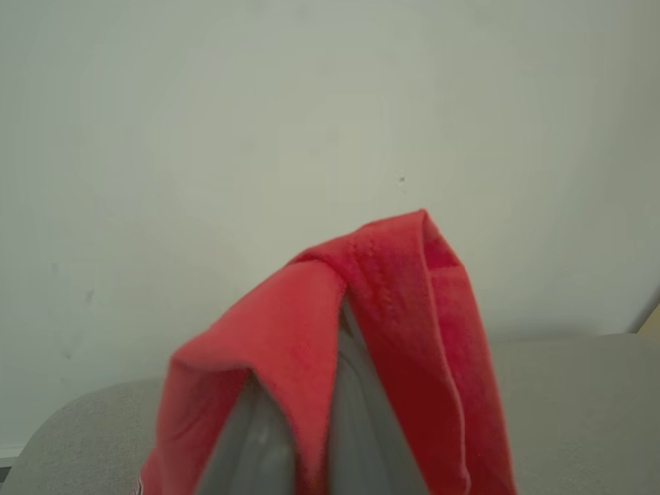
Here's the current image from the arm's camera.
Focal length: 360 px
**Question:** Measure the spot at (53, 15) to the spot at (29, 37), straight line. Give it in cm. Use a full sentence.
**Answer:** The distance from the spot at (53, 15) to the spot at (29, 37) is 2.8 centimeters.

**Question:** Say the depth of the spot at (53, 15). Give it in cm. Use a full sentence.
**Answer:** The spot at (53, 15) sits 28.9 centimeters from the camera.

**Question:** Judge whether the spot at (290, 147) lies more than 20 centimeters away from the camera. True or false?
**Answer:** true

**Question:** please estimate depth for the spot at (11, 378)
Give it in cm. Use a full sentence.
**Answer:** The depth of the spot at (11, 378) is 42.8 centimeters.

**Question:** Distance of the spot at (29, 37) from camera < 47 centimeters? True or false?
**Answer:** true

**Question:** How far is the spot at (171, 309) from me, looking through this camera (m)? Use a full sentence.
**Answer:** Looking through the camera, the spot at (171, 309) is about 0.442 meters away.

